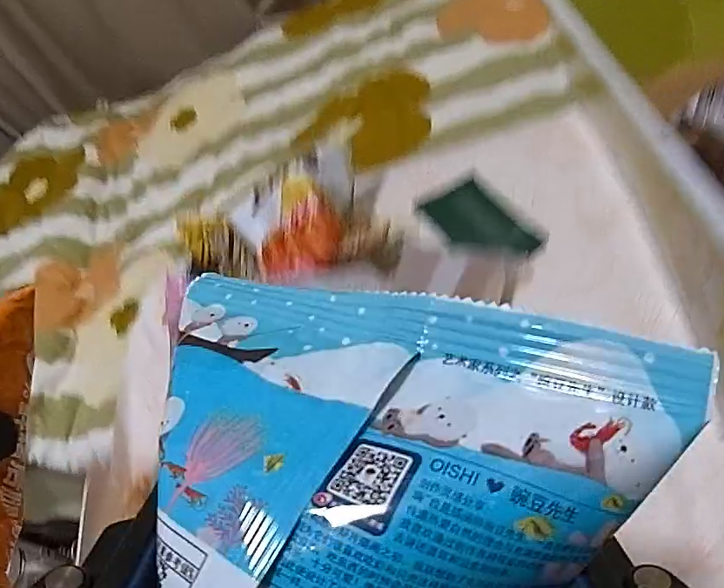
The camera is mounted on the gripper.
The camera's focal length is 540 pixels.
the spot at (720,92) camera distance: 24.8 cm.
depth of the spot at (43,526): 103.6 cm.
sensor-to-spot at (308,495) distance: 7.4 cm.
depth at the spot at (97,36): 134.2 cm.
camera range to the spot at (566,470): 6.8 cm.
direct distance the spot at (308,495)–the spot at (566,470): 3.7 cm.
